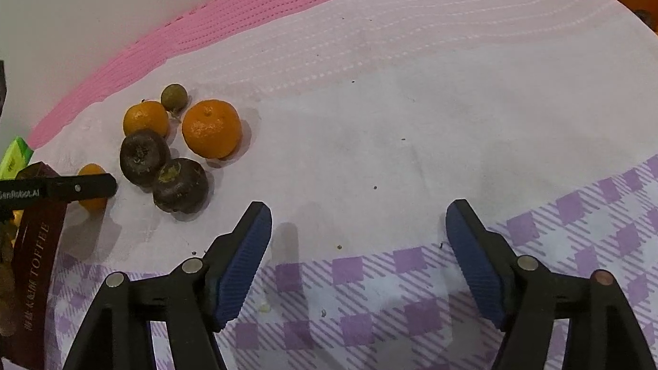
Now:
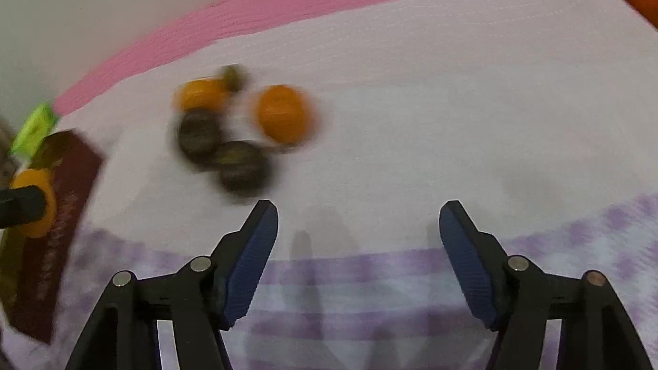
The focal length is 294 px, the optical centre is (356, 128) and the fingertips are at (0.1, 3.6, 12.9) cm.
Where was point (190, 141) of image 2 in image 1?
[136, 163]
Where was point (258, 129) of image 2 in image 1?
[192, 146]
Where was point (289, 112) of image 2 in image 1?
[218, 127]
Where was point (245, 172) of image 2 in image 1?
[179, 189]
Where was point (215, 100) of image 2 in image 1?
[157, 121]
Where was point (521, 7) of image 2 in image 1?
out of view
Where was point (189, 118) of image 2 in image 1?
[132, 141]
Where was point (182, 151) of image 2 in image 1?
[127, 174]
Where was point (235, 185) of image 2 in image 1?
[170, 204]
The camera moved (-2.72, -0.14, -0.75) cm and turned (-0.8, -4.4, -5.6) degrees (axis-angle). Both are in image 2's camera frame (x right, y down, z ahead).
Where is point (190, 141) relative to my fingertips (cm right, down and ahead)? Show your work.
In image 1: (136, 163)
Lens distortion: too large to triangulate
Depth by eye ~ 17.2 cm
Right of the camera ~ -11.0 cm
Down from the camera ~ 0.9 cm
From the fingertips = (right, down, depth) - fingertips = (-11.0, 0.9, 17.2) - (0.1, 3.6, 12.9) = (-11.1, -2.7, 4.3) cm
Would closing now pinch that exact spot? no
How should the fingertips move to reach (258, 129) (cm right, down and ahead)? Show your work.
In image 1: (192, 146)
Lens distortion: too large to triangulate
Depth by eye ~ 16.6 cm
Right of the camera ~ -5.7 cm
Down from the camera ~ 0.1 cm
From the fingertips = (right, down, depth) - fingertips = (-5.7, 0.1, 16.6) - (0.1, 3.6, 12.9) = (-5.8, -3.5, 3.7) cm
Would closing now pinch that exact spot? no
